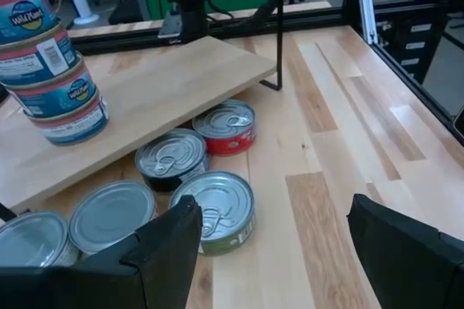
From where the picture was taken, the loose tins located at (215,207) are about 287 millimeters away.
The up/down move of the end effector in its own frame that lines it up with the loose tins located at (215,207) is 86 millimeters down.
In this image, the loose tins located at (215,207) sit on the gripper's left.
